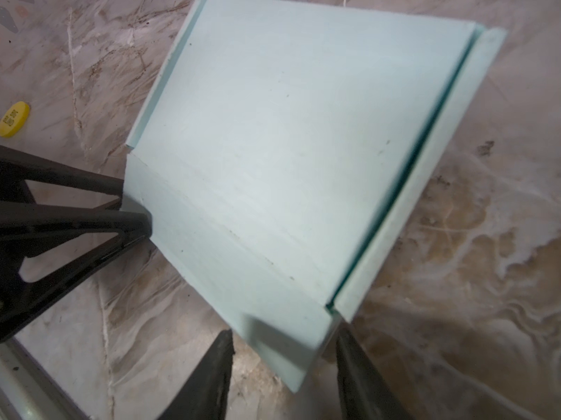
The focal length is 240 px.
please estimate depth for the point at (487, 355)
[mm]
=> 93 millimetres.
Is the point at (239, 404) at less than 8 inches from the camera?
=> Yes.
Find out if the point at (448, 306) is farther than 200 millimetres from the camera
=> No.
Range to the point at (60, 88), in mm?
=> 303 millimetres.
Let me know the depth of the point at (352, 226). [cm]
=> 8.3 centimetres.
